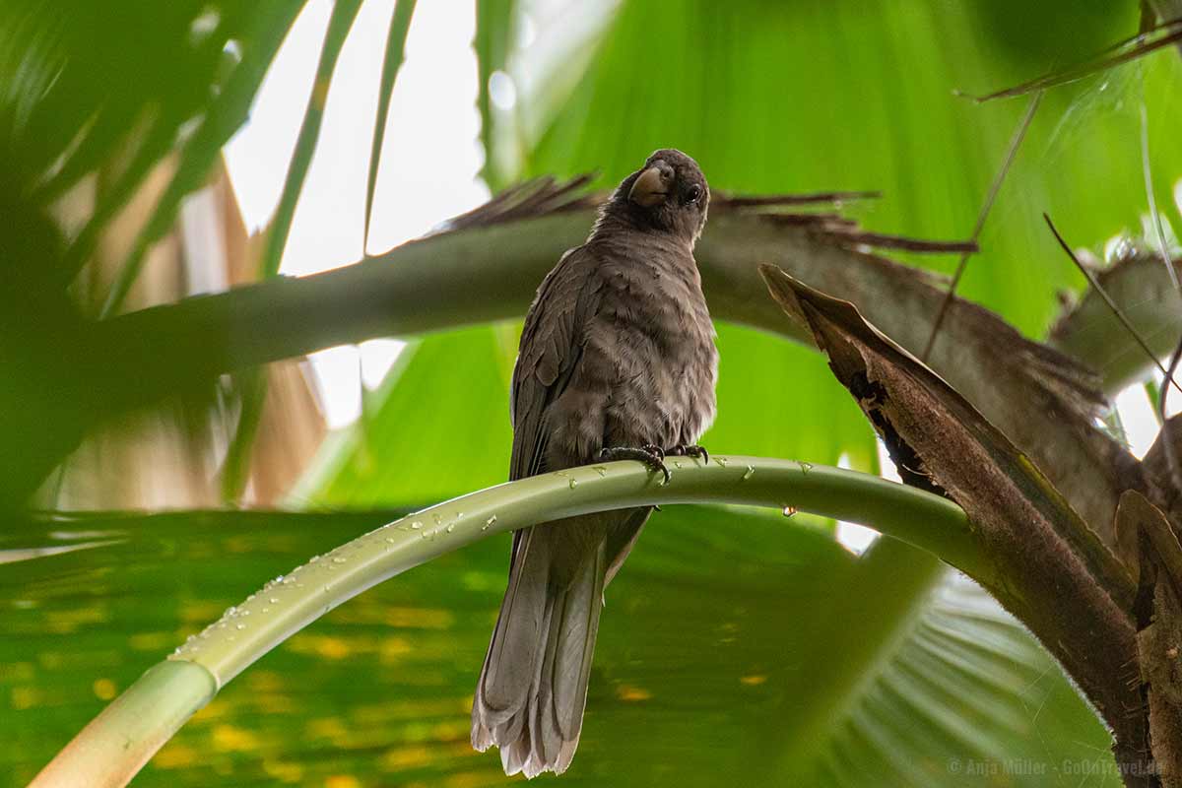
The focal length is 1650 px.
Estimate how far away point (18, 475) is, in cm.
82.4
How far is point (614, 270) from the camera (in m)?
0.995
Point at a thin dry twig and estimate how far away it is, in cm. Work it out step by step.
Position in the image: (981, 219)
Edges: (922, 361), (1040, 91)
Apparent size = sqrt((1040 - 922)^2 + (361 - 91)^2) = 295 px
Real size: about 16.0 cm
Distance from the camera = focal length * real size / apparent size = 1650 * 16.0 / 295 = 89.5 cm
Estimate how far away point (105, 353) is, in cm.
85.7
